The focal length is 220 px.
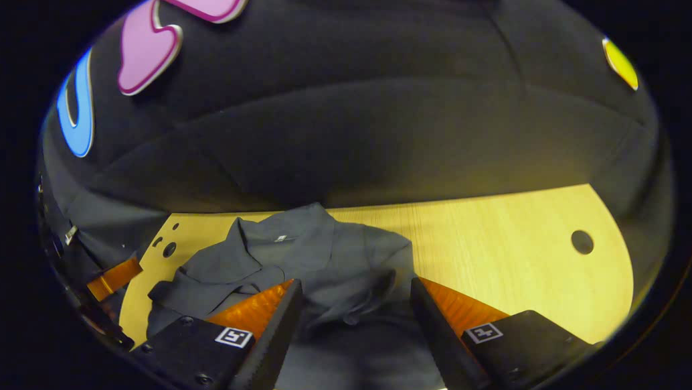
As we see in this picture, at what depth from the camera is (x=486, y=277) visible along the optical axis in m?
0.207

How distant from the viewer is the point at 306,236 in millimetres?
322

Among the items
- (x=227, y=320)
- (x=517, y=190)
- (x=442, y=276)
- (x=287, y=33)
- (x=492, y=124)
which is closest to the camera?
(x=227, y=320)

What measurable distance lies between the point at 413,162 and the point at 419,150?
2.4cm

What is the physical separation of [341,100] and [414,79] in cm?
6.4

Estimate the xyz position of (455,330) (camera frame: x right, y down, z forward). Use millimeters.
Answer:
(50, 71, 71)

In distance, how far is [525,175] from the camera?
9.43 inches

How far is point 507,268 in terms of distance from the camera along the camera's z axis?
0.204m

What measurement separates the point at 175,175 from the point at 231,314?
12.23 inches

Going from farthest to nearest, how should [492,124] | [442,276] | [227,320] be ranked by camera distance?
[442,276] > [492,124] > [227,320]

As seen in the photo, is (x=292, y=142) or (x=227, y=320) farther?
(x=292, y=142)

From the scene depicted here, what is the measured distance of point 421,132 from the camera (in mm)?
193

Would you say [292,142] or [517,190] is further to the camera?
[517,190]

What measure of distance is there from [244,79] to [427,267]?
0.306m

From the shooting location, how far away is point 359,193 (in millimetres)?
314

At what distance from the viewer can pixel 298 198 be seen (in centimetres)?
33.4

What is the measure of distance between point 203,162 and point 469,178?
366 mm

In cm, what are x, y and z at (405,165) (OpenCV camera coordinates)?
(7.1, -3.9, 24.5)

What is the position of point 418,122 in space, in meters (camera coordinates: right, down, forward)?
(0.068, -0.076, 0.183)

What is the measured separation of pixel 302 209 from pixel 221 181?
0.475 ft

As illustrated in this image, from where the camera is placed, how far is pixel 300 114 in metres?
0.177

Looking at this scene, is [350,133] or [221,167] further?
[221,167]

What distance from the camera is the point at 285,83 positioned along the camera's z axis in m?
0.145
